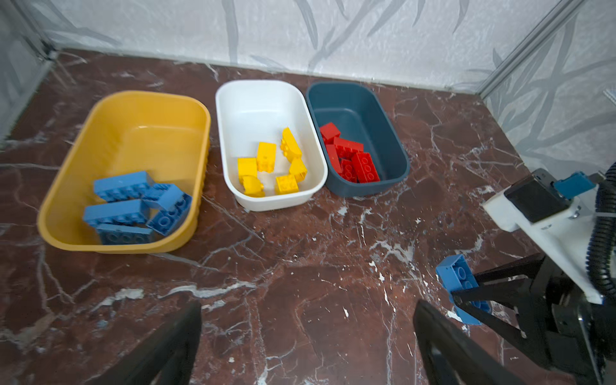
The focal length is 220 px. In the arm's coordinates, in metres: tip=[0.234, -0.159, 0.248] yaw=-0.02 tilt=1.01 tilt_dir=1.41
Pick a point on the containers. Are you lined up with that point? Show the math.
Containers: at (260, 107)
Going straight down, the gripper lands at: (266, 324)
Error right in the picture ≈ -0.048 m
Error up in the picture ≈ 0.377 m
Picture right, in the arm's axes = (cos(yaw), sin(yaw)) = (cos(-0.02), sin(-0.02)) = (1.000, -0.020)
Picture up, in the arm's axes = (-sin(yaw), cos(yaw)) = (0.020, 1.000)
Move = error right × picture right + error up × picture up = -0.048 × (1.000, -0.020) + 0.377 × (0.020, 1.000) = (-0.040, 0.378) m
Goal = tip + move = (0.234, -0.159) + (-0.040, 0.378) = (0.194, 0.219) m
Distance to move = √((-0.040)² + 0.378²) = 0.380 m
Lined up (within 0.02 m)? 0.380 ≥ 0.02, so no
